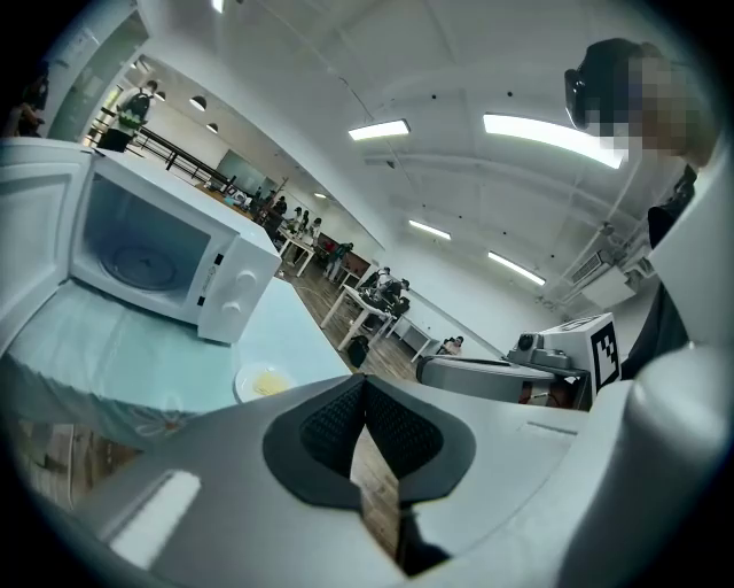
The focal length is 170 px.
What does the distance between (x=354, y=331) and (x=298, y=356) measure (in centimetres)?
174.3

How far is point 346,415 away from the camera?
8.3 centimetres

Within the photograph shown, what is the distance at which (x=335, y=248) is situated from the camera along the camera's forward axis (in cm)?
537.4

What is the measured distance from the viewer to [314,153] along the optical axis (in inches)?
118.58

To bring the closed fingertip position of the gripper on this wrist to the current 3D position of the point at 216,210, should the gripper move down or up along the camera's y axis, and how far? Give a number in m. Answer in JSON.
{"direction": "up", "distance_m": 0.230}

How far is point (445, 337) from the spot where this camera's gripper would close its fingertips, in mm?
4856

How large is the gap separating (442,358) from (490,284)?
511.2 cm

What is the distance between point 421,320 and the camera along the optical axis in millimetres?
4768

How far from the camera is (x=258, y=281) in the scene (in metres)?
0.310

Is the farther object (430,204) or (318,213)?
(318,213)

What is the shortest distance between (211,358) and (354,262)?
5379 millimetres

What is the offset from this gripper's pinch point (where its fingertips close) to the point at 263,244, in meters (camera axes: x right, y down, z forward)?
(-0.224, -0.152, 0.211)

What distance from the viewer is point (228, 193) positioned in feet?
6.425

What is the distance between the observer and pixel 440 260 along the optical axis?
16.123 ft

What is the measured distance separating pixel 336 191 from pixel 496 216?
11.668 feet

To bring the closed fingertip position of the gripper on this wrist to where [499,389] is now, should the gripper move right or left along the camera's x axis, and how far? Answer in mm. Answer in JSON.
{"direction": "right", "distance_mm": 79}

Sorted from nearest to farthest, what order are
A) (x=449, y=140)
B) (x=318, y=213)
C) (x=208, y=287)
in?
(x=208, y=287) → (x=449, y=140) → (x=318, y=213)

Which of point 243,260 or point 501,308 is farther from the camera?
point 501,308

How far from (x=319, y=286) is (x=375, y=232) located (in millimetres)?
2400

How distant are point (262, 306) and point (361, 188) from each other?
14.783 feet

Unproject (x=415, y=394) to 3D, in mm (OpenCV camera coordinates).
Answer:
(23, 50, 75)

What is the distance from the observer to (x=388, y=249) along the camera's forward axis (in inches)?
228.42

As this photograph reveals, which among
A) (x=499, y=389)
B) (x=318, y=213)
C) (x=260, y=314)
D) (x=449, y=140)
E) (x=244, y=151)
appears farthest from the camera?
(x=318, y=213)

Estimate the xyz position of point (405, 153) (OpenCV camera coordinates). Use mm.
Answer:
(756, -2754, 2865)

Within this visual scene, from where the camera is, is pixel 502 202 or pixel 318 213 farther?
pixel 318 213

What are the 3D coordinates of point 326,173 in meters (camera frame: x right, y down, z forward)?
(-0.932, -2.671, 3.432)

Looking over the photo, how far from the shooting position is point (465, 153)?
2.067 metres
